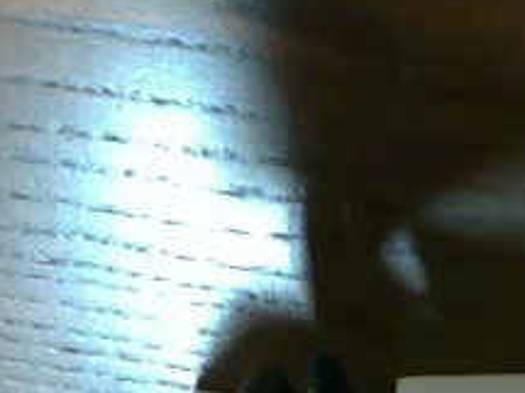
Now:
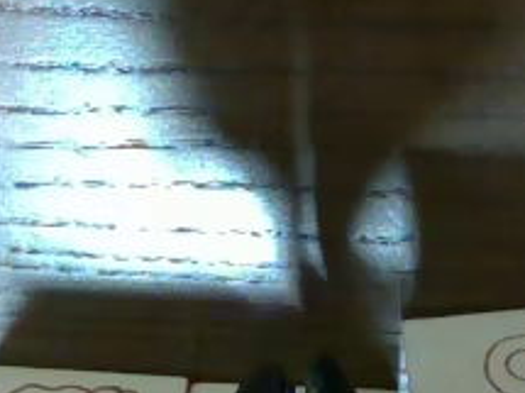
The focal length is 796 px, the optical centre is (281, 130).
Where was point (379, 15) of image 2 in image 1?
out of view
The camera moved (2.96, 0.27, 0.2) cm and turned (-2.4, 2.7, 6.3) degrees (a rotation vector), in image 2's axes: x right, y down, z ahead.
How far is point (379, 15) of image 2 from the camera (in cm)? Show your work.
Match in image 1: out of view, so can't triangulate
Estimated depth ~ 9.0 cm
